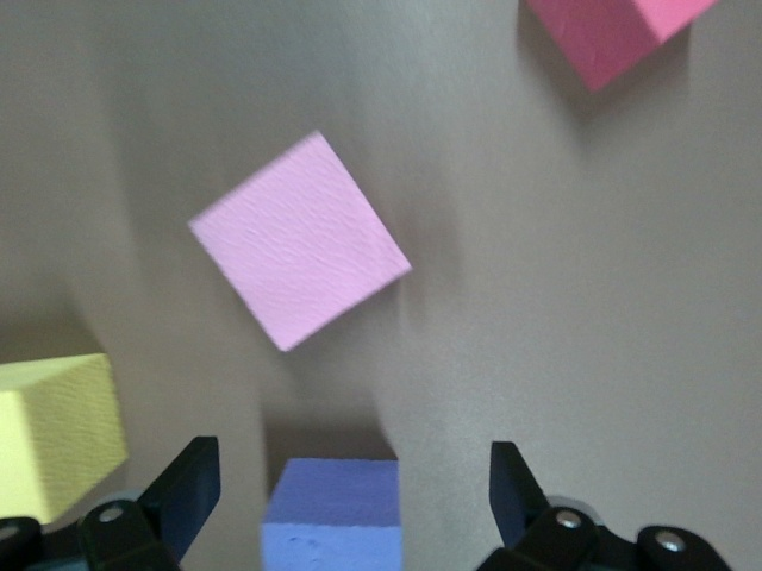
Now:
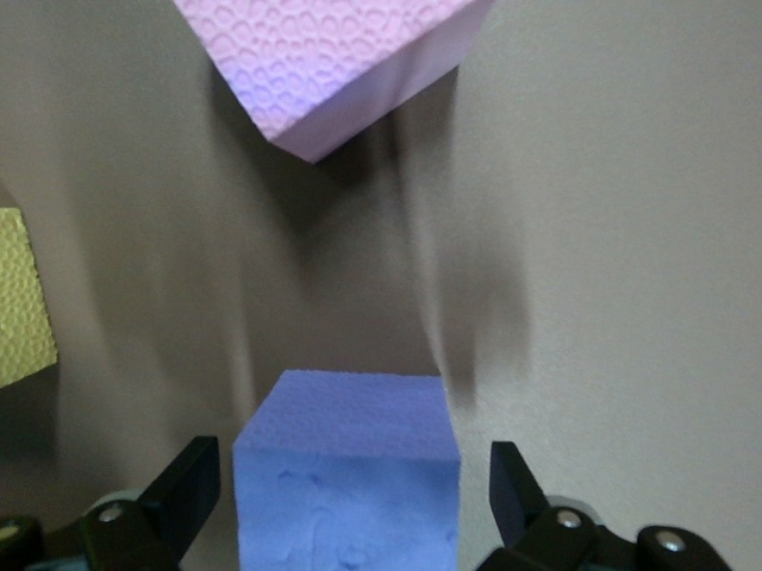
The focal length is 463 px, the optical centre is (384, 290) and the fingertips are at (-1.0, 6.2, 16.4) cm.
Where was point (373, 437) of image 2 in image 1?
[348, 512]
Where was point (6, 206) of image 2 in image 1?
[99, 352]
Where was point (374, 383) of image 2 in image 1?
[351, 468]
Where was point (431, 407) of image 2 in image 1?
[388, 487]
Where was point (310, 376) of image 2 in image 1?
[307, 463]
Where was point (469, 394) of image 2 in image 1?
[418, 473]
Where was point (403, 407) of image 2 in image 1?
[369, 487]
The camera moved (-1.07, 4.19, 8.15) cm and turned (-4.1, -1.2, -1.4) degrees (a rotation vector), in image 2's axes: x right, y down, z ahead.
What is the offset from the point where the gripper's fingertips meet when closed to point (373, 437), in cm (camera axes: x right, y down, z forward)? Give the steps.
Match in image 1: (348, 512)
Lens distortion: small
Without the rotation = (348, 512) rotated by (4.1, 1.2, 1.4) degrees = (354, 471)
Shift in y = 471 − 437 = 34 px
Pixels from centre = 471 − 290 = 181 px
Depth = (focal length × move down − pixels from centre × move ahead) ÷ shift = (463 × 4.19 − 181 × 8.15) ÷ 34 = (1939.97 − 1475.15) ÷ 34 = 464.82 ÷ 34 = 13.7 cm
Right of the camera = (x − centre x) × depth ÷ focal length = (373 − 384) × 13.7 ÷ 463 = -0.3 cm
Down from the camera = (y − centre y) × depth ÷ focal length = (437 − 290) × 13.7 ÷ 463 = 4.3 cm
From the fingertips = (right, down, depth) − fingertips = (-0.3, 4.3, 13.7) − (-1.0, 6.2, 16.4) = (0.7, -1.9, -2.7) cm
Would the fingertips close on that exact spot? no
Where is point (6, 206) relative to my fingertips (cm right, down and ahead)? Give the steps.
Match in image 1: (99, 352)
Lens distortion: small
Without the rotation = (99, 352) rotated by (4.1, 1.2, 1.4) degrees = (113, 311)
Shift in x = 113 − 6 = 107 px
Pixels from centre = 113 − 384 = -271 px
Depth = (focal length × move right − pixels from centre × move ahead) ÷ shift = (463 × (-1.07) − (-271) × 8.15) ÷ 107 = (-495.41 − (-2208.65)) ÷ 107 = 1713.24 ÷ 107 = 16.0 cm
Right of the camera ≈ -13.2 cm
Down from the camera ≈ -3.0 cm
From the fingertips = (right, down, depth) − fingertips = (-13.2, -3.0, 16.0) − (-1.0, 6.2, 16.4) = (-12.2, -9.2, -0.4) cm
Would the fingertips close on that exact spot? no
